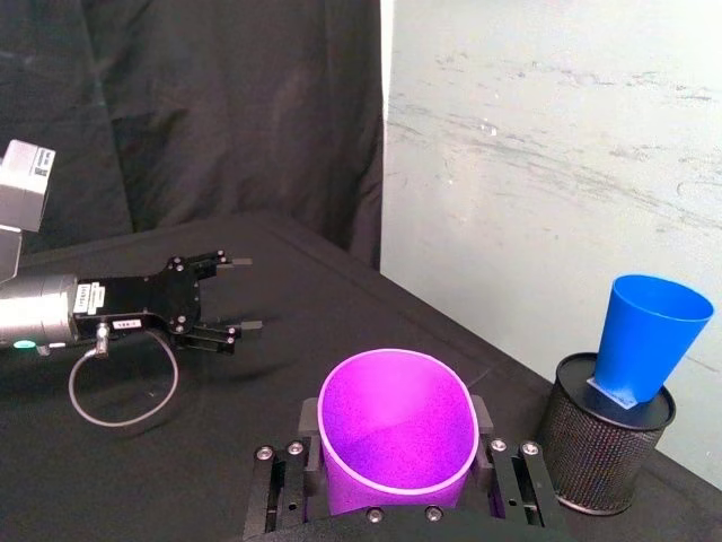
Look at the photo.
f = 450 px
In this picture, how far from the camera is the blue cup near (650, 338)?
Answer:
About 11.8in
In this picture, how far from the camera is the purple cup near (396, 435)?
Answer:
About 6.7in
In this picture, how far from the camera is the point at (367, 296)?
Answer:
About 24.6in
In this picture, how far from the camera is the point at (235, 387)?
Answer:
About 18.0in
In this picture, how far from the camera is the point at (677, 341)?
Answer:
About 11.6in
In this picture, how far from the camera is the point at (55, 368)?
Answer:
About 18.4in
